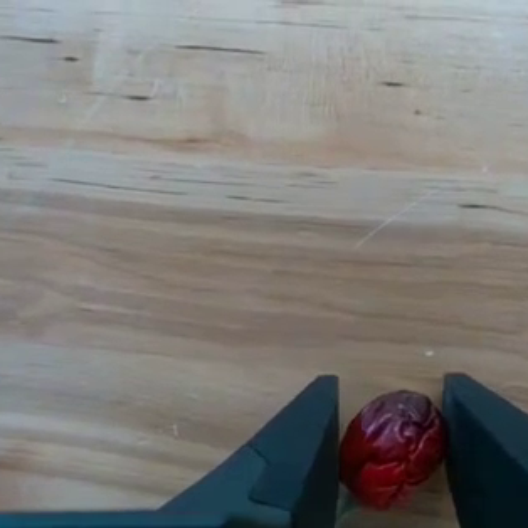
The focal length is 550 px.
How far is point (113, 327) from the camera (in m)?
0.12
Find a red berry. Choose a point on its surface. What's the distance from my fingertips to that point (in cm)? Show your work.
Where the fingertips would meet: at (397, 399), depth ≈ 10.9 cm
Red berry: at (392, 451), depth ≈ 9.5 cm
Forward = object depth - fingertip depth = 9.5 - 10.9 = -1.4 cm
Right of the fingertips ≈ -0.2 cm
Down from the fingertips ≈ 0.7 cm
Distance = √(forward² + right² + down²) = √((-1.4)² + (-0.2)² + 0.7²) = 1.6 cm
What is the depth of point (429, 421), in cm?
9.9
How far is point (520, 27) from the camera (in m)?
0.12
